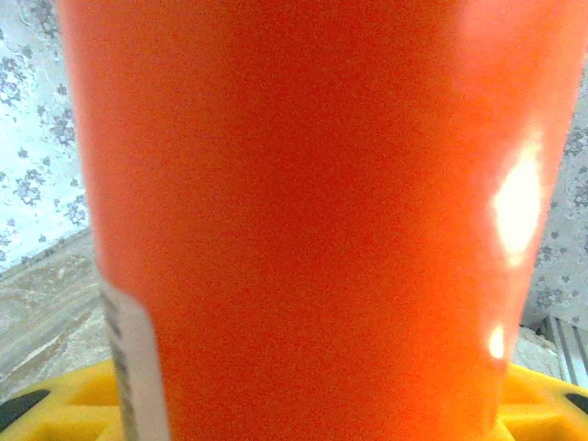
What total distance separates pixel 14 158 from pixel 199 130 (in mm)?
489

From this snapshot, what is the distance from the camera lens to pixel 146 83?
0.04 meters

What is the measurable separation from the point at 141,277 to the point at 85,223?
59.1cm

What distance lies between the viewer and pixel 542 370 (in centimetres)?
53.9

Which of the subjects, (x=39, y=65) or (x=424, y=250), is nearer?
(x=424, y=250)

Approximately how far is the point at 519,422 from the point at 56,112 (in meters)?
0.53

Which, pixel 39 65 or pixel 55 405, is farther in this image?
pixel 39 65

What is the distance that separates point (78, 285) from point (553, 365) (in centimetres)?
70.1

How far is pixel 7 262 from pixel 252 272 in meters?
0.55

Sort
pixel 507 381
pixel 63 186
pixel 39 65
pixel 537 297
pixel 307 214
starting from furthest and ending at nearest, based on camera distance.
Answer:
1. pixel 537 297
2. pixel 63 186
3. pixel 39 65
4. pixel 507 381
5. pixel 307 214

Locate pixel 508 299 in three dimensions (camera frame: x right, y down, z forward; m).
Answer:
(0.030, 0.011, 0.051)

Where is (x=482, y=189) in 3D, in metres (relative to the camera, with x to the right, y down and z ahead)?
(0.022, -0.004, 0.043)

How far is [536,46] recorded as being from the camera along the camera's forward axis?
41 mm

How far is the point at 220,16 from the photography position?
0.123ft

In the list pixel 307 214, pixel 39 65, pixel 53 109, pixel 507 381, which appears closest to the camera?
pixel 307 214

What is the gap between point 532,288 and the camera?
0.65 meters

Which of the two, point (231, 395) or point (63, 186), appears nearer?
point (231, 395)

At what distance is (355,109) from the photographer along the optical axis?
1.56 inches

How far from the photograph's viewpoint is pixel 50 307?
0.43m

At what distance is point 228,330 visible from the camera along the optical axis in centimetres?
4.6

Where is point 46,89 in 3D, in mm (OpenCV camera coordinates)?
(-290, -151, 410)

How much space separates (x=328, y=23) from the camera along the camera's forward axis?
0.123ft

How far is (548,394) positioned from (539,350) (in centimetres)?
64.0
